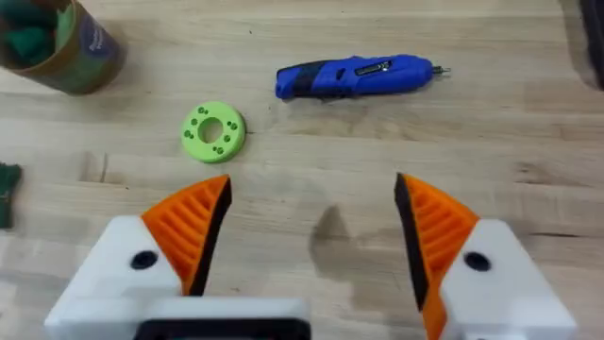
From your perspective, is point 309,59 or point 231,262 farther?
point 309,59

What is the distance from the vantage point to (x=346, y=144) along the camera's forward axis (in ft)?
1.530

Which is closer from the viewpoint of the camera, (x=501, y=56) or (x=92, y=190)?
(x=501, y=56)

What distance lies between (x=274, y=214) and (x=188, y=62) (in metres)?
0.276

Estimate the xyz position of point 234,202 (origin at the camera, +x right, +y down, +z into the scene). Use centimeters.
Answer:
(-9.8, 5.1, 47.3)

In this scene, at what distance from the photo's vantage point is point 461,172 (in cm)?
43.4

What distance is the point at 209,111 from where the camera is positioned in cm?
48.8

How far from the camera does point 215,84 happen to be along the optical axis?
519 mm

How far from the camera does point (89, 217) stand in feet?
1.653

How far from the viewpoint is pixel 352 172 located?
0.457 m

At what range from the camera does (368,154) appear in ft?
1.503

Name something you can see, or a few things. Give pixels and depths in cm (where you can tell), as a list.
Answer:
- ring [212, 131]
- bucket [57, 42]: 48.4 cm
- screwdriver [354, 76]: 44.1 cm

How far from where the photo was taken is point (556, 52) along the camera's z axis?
448mm

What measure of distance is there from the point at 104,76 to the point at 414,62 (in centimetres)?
46.8

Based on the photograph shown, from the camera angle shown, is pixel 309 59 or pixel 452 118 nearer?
pixel 452 118

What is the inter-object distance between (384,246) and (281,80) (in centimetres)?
25.4

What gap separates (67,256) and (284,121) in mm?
368

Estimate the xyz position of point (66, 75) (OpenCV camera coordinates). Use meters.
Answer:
(-0.341, -0.128, 0.490)
